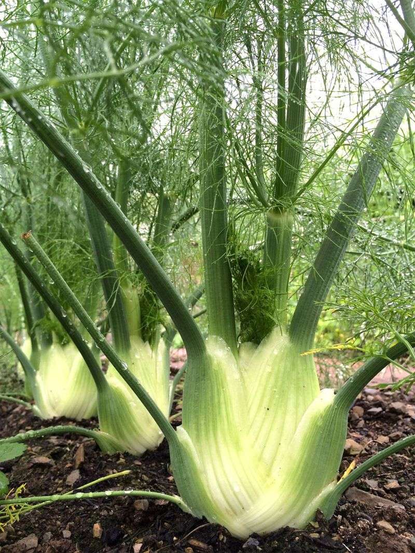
At its longest, the pebble at (370,498) measures roughly 3.4 cm.
